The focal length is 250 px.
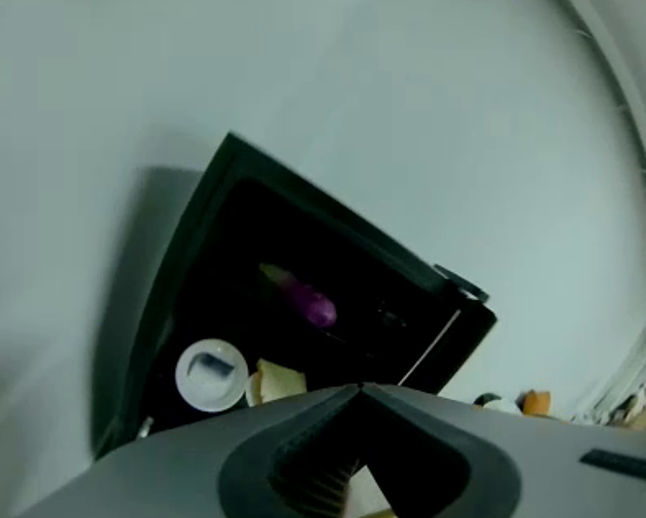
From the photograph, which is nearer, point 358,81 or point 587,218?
point 358,81

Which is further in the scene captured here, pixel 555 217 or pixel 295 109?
pixel 555 217

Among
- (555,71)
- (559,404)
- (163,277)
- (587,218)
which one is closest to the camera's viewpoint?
(163,277)

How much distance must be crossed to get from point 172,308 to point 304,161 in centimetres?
65.6

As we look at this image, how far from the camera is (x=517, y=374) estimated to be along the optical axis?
1258mm

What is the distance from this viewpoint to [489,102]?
77.1 cm

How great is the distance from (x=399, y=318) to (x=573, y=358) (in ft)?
7.191

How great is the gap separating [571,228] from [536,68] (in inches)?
34.14

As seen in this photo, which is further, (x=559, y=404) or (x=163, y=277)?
(x=559, y=404)

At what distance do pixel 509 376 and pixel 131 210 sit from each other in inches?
76.18

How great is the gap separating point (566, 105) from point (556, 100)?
0.086 m

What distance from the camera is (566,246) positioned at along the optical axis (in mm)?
996

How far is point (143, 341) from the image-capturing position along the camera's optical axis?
306 millimetres

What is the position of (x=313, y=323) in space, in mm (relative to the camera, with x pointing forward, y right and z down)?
(364, -15, 96)

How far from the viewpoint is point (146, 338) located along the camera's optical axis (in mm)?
305

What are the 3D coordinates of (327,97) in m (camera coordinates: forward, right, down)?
(0.747, 0.001, -0.538)

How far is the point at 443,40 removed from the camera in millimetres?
692

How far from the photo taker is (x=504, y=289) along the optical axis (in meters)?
1.035

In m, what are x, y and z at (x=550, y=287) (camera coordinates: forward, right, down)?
(1.066, 1.283, 0.164)

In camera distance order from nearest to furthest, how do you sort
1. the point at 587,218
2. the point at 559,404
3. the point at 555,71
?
the point at 555,71
the point at 587,218
the point at 559,404

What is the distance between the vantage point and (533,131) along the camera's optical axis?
810 mm

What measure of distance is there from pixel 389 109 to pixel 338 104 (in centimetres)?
17.9

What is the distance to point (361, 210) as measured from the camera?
87.8cm
